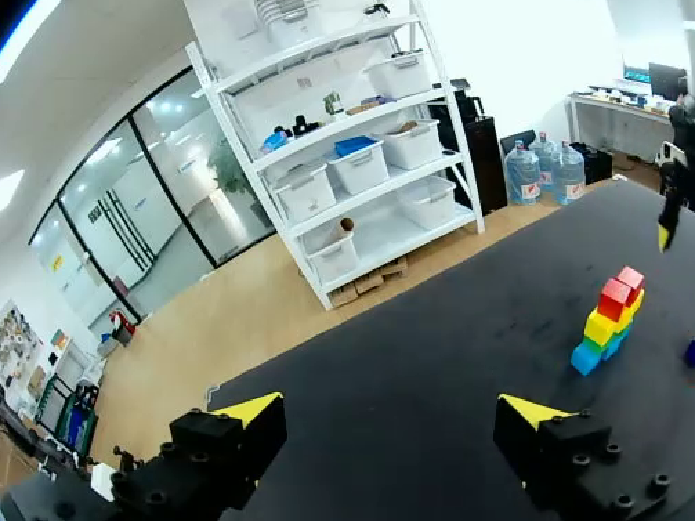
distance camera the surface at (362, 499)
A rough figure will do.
0.25m

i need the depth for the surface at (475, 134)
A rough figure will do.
1.57m

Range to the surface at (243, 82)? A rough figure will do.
1.28m

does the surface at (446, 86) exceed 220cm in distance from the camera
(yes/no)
no

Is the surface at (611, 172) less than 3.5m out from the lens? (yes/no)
yes

